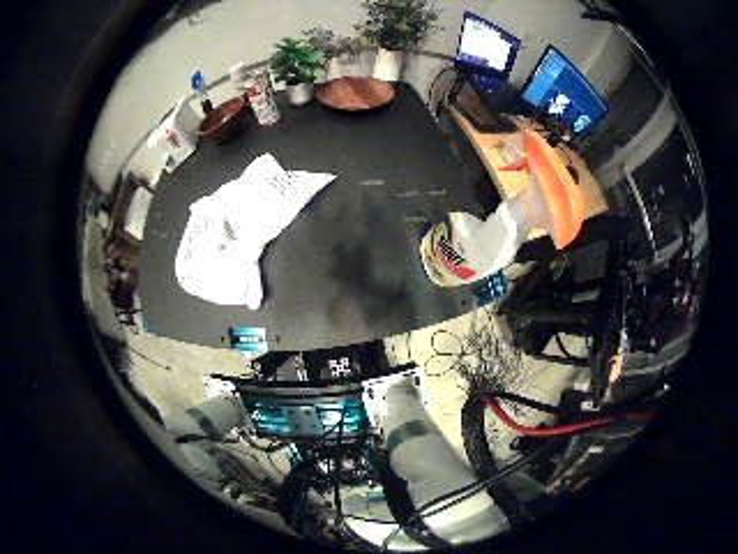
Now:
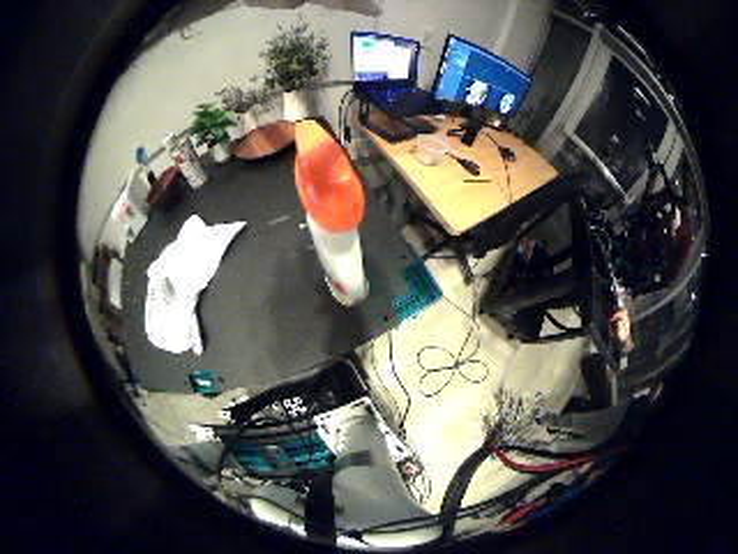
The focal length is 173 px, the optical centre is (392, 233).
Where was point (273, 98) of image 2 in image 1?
[365, 51]
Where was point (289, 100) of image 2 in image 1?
[384, 58]
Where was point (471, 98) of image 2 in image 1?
[553, 108]
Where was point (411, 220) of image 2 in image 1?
hidden
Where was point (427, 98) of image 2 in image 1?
[515, 95]
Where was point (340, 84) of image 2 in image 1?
[433, 56]
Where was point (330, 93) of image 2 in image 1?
[421, 62]
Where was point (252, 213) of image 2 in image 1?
[338, 168]
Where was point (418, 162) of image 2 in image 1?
[502, 159]
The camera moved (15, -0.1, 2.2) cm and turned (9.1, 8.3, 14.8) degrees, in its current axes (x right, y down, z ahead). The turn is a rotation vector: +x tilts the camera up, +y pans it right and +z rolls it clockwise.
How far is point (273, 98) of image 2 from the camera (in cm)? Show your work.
Match in image 1: (365, 51)
Lens distortion: too large to triangulate
Depth ~ 52.7 cm
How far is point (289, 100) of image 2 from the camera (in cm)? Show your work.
Match in image 1: (384, 58)
Lens distortion: too large to triangulate
Depth ~ 49.2 cm
